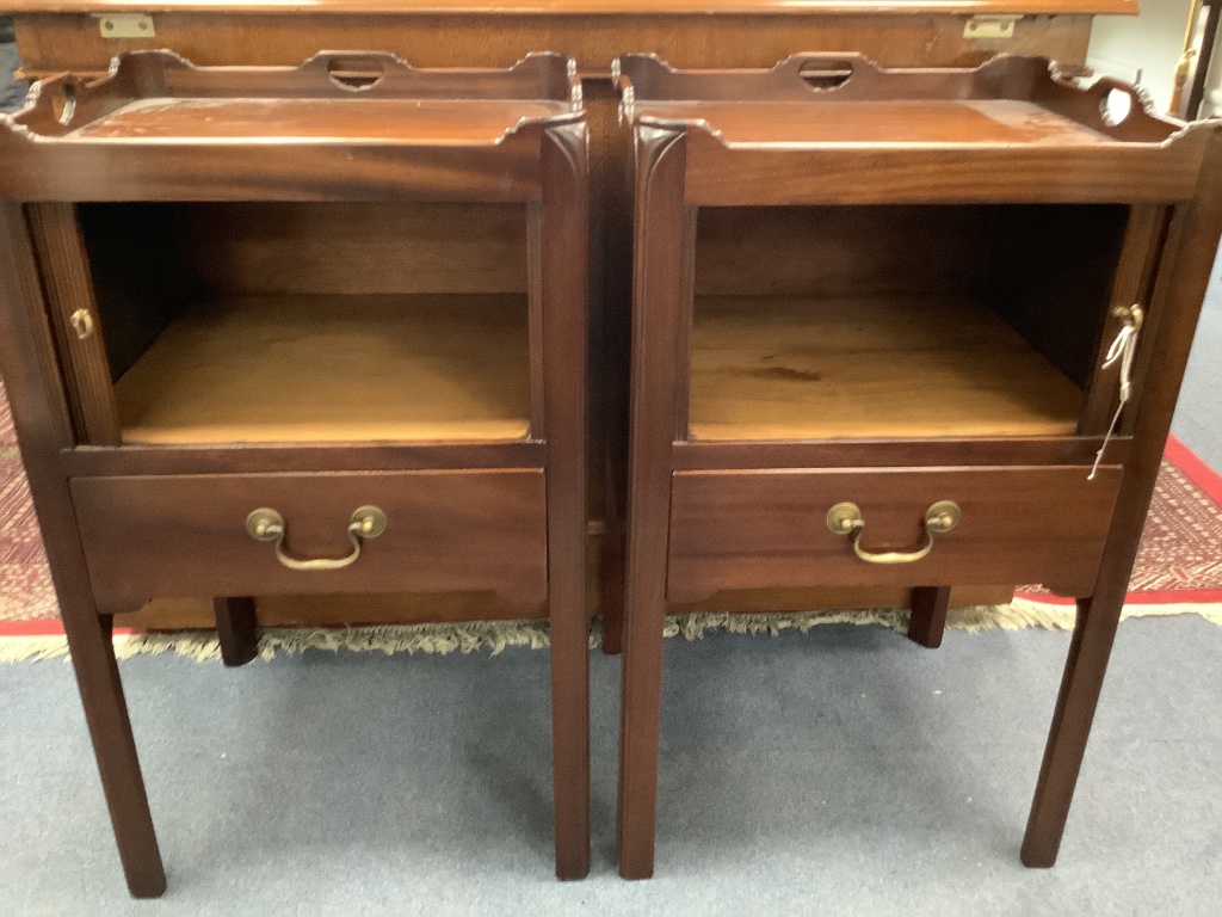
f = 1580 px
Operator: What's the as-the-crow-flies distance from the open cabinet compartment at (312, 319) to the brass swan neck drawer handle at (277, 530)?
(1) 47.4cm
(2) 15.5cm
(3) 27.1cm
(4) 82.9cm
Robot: (3) 27.1cm
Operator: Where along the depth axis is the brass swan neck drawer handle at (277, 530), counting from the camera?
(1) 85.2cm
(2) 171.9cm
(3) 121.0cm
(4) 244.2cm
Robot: (3) 121.0cm
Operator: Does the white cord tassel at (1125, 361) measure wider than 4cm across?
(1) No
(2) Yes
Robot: (1) No
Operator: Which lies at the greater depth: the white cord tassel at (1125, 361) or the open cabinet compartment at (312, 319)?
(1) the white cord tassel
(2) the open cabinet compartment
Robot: (2) the open cabinet compartment
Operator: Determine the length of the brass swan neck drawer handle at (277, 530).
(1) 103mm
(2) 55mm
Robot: (1) 103mm
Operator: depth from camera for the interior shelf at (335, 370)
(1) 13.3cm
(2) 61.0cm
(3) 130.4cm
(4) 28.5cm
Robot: (3) 130.4cm
